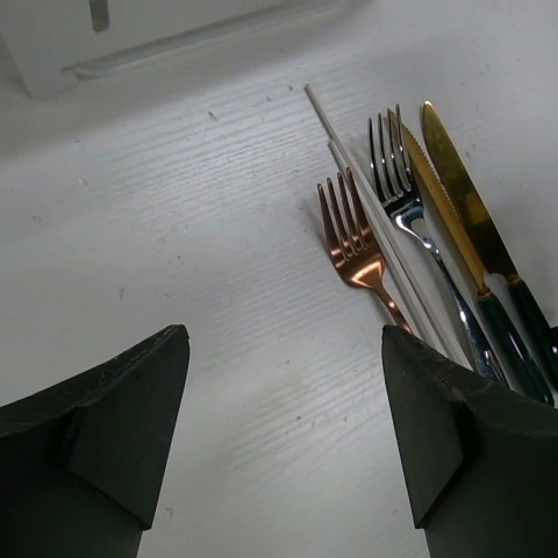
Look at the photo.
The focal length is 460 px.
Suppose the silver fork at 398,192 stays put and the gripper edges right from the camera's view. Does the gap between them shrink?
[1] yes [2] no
[1] yes
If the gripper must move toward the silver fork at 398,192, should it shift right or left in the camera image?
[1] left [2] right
[2] right
